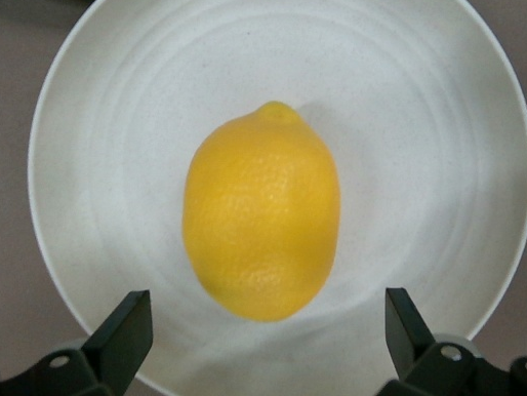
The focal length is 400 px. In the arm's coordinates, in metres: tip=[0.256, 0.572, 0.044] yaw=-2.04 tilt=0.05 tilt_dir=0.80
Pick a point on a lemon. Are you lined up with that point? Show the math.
Lemon: at (261, 200)
Spot straight below the gripper: (268, 295)
Error right in the picture ≈ 0.001 m
Error up in the picture ≈ 0.047 m
Picture right, in the arm's axes = (cos(yaw), sin(yaw)) = (cos(-2.04), sin(-2.04)) = (-0.452, -0.892)
Picture up, in the arm's axes = (-sin(yaw), cos(yaw)) = (0.892, -0.452)
Move = error right × picture right + error up × picture up = 0.001 × (-0.452, -0.892) + 0.047 × (0.892, -0.452) = (0.041, -0.022) m
Goal = tip + move = (0.256, 0.572) + (0.041, -0.022) = (0.297, 0.550) m
Length of the move = √(0.041² + (-0.022)²) = 0.047 m
Lined up (within 0.02 m)? 0.047 ≥ 0.02, so no
